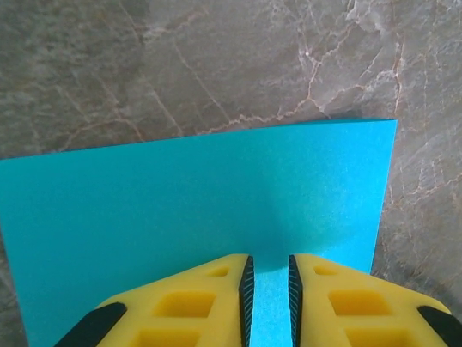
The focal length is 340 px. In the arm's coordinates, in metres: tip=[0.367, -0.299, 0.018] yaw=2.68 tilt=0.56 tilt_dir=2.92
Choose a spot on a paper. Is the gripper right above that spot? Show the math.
Paper: pixel (100, 223)
Spot straight below the gripper: (268, 266)
Gap right in the picture ≈ -0.038 m
Gap up in the picture ≈ 0.026 m
Picture right, in the arm's axes = (cos(yaw), sin(yaw)) = (cos(2.68), sin(2.68)) = (-0.895, 0.445)
Picture up, in the arm's axes = (-sin(yaw), cos(yaw)) = (-0.445, -0.895)
Move = gap right × picture right + gap up × picture up = -0.038 × (-0.895, 0.445) + 0.026 × (-0.445, -0.895) = (0.022, -0.040) m
Goal = tip + move = (0.367, -0.299) + (0.022, -0.040) = (0.389, -0.339) m
Length of the move = √(0.022² + (-0.040)²) = 0.046 m
Lined up (within 0.02 m)? 0.046 ≥ 0.02, so no
